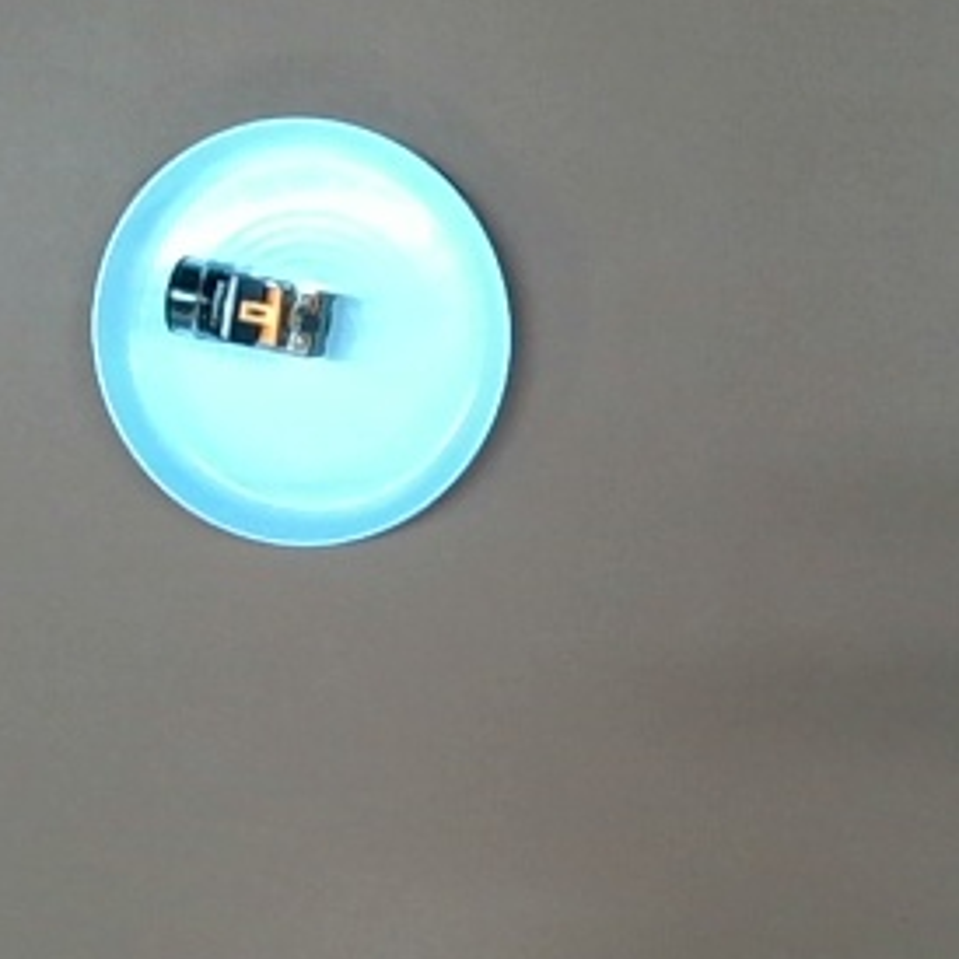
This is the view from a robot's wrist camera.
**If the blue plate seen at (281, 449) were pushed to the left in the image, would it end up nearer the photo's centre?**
no

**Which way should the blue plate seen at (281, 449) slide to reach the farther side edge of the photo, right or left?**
right

